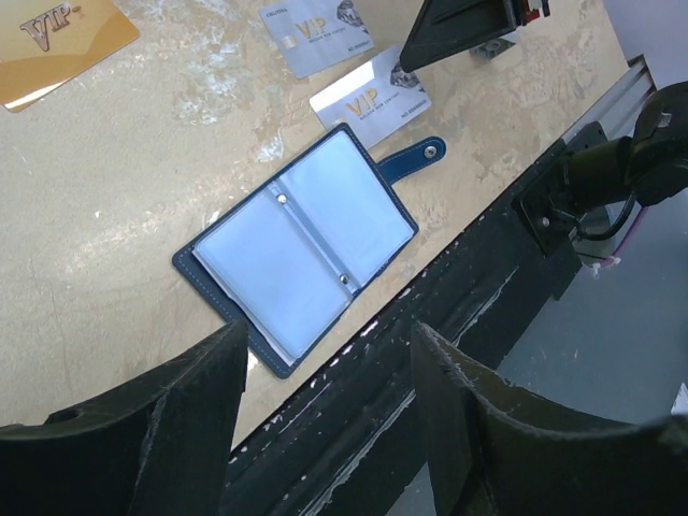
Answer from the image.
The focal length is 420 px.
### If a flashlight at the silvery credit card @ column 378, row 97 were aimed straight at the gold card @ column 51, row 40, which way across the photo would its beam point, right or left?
left

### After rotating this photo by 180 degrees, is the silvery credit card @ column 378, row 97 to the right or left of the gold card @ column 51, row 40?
left

